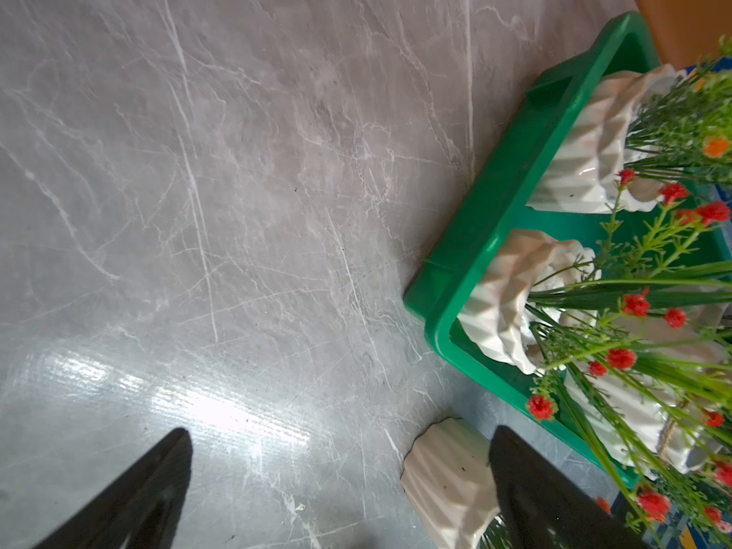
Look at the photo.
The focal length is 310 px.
Please report the distance between the lens and the surface at x=18, y=184.
=> 13.9 cm
Is the distance from the camera to the surface at x=49, y=313 greater than the distance to the surface at x=290, y=404?
=> no
What is the distance between the surface at x=290, y=404 and the surface at x=589, y=75, measured point to point?
=> 29.2 cm
Tell me the distance between the camera and the surface at x=605, y=125.
=> 20.8 cm
Work out how far the surface at x=589, y=75 is from the camera's viewpoint.
=> 20.7 cm
Could you estimate how far the surface at x=153, y=284 is from the camera?
=> 17.4 cm
